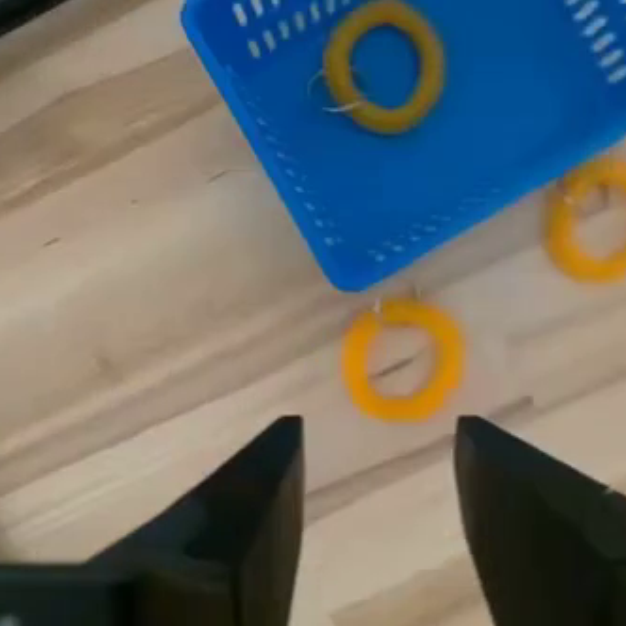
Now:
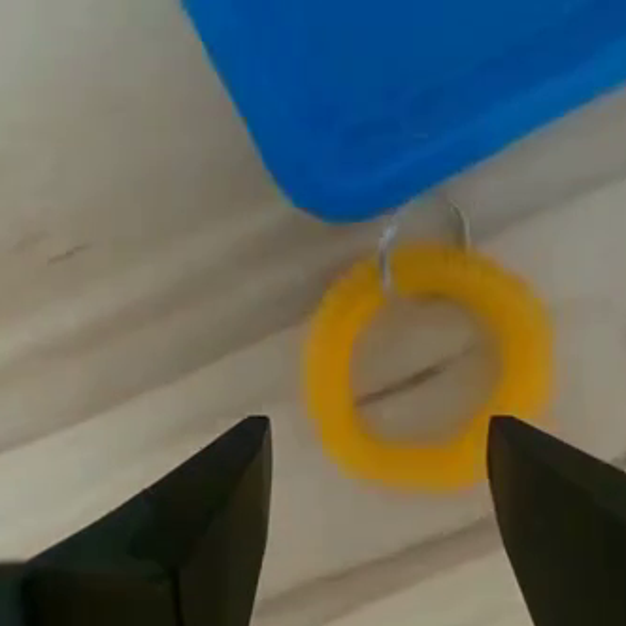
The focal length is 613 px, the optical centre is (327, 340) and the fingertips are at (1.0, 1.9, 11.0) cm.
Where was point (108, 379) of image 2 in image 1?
[249, 368]
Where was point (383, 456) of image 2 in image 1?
[383, 405]
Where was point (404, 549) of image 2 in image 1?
[395, 457]
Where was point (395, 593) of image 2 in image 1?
[390, 483]
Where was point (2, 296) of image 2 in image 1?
[200, 330]
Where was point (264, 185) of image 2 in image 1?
[320, 276]
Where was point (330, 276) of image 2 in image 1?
[354, 316]
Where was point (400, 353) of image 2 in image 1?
[391, 352]
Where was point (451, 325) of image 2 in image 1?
[415, 337]
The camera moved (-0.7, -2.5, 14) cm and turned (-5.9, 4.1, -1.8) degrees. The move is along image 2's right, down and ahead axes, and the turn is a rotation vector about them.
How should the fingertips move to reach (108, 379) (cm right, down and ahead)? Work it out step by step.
Same point in image 1: (249, 368)
Lens distortion: small
With the camera's turn undone = (249, 368) rotated by (5.9, -4.1, 1.8) degrees = (204, 302)
Shift in x = 204 − 108 = 96 px
Pixels from centre = 204 − 327 = -123 px
Depth = (focal length × move right − pixels from centre × move ahead) / shift = (613 × (-0.7) − (-123) × 14) / 96 = (-429.1 − (-1722)) / 96 = 1292.9 / 96 = 13.5 cm
Right of the camera = (x − centre x) × depth / focal length = (108 − 327) × 13.5 / 613 = -4.8 cm
Down from the camera = (y − centre y) × depth / focal length = (379 − 340) × 13.5 / 613 = 0.9 cm
Offset = (right, down, depth) − fingertips = (-4.8, 0.9, 13.5) − (1.0, 1.9, 11.0) = (-5.8, -1.0, 2.5) cm
Between the fingers? no
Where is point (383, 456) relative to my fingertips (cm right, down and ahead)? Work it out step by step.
Same point in image 1: (383, 405)
Lens distortion: small
With the camera's turn undone = (383, 405) rotated by (5.9, -4.1, 1.8) degrees = (338, 343)
Shift in y = 343 − 456 = -113 px
Pixels from centre = 343 − 340 = 3 px
Depth = (focal length × move down − pixels from centre × move ahead) / shift = (613 × (-2.5) − 3 × 14) / (-113) = (-1532.5 − 42) / (-113) = -1574.5 / (-113) = 13.9 cm
Right of the camera = (x − centre x) × depth / focal length = (383 − 327) × 13.9 / 613 = 1.3 cm
Down from the camera = (y − centre y) × depth / focal length = (456 − 340) × 13.9 / 613 = 2.6 cm
Offset = (right, down, depth) − fingertips = (1.3, 2.6, 13.9) − (1.0, 1.9, 11.0) = (0.3, 0.7, 2.9) cm
Between the fingers? no
